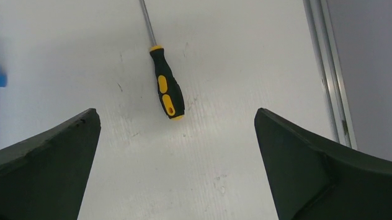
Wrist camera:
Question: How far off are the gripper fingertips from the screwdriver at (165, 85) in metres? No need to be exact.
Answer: 0.20 m.

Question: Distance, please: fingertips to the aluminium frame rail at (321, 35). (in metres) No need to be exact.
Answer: 0.36 m.

